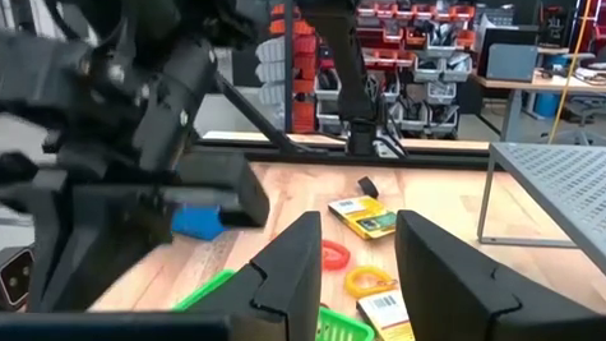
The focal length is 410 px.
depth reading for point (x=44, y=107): 7.7 inches
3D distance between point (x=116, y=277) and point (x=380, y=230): 15.0 inches
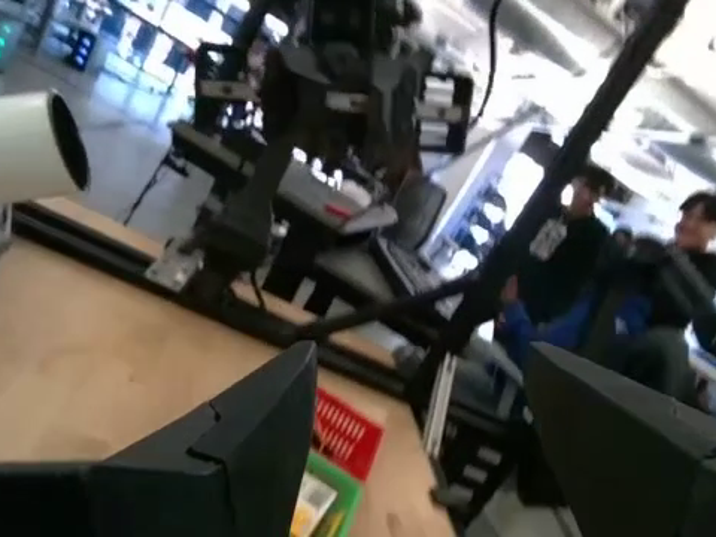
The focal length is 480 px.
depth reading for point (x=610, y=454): 2.8 inches
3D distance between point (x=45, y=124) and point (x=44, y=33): 199.6 inches
